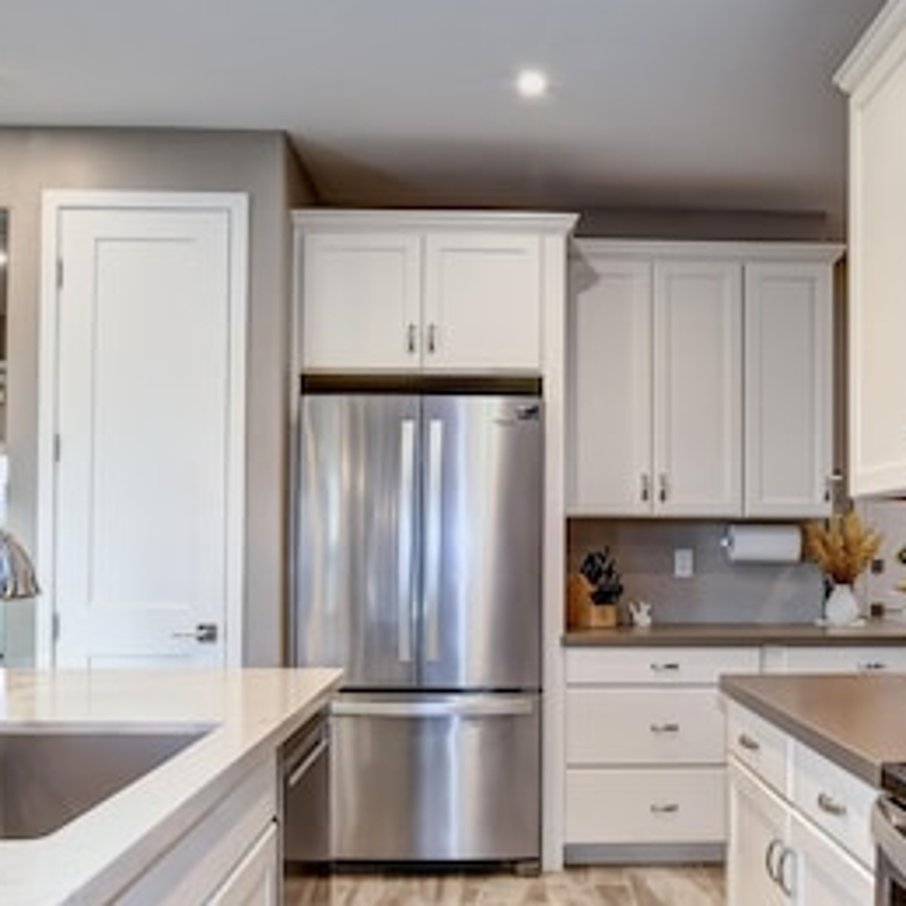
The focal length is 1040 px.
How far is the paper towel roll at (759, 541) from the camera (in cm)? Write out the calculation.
Edge pixels: (724, 543), (804, 544)
Physical span ≈ 32.4 cm
Apparent span = √((804 − 724)² + (544 − 543)²) = 80 px
Depth = focal length × physical span ÷ apparent span = 1040 × 32.4 ÷ 80 = 421.2 cm
